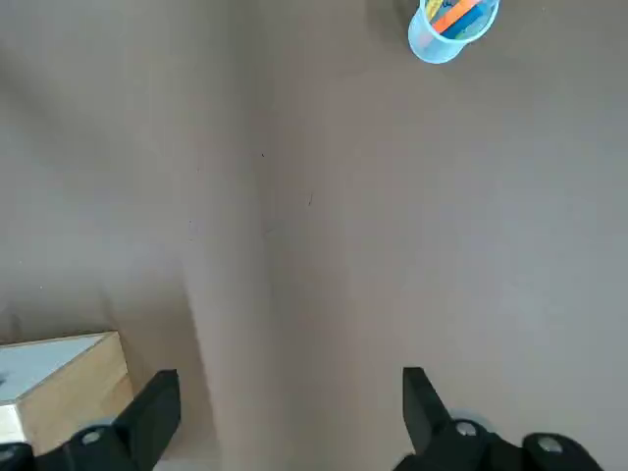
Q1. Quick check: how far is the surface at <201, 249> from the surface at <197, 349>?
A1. I get 0.173 meters.

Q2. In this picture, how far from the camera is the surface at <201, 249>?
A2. 0.610 meters or so.

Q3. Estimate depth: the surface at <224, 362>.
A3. Somewhere near 0.641 meters.

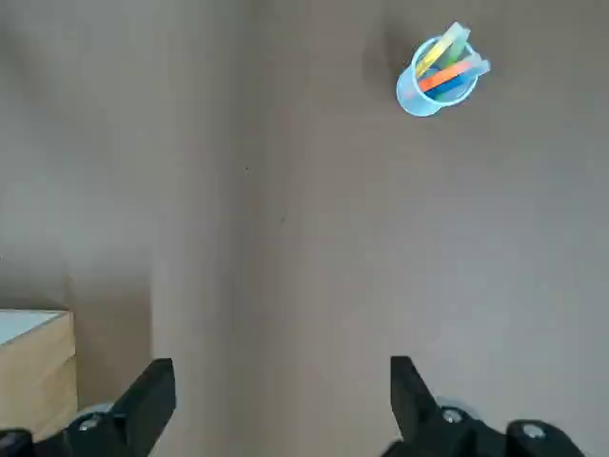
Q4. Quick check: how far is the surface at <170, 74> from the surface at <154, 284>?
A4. I get 0.343 meters.

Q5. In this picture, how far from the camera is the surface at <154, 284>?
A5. 0.621 meters or so.

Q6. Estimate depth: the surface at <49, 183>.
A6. Somewhere near 0.602 meters.

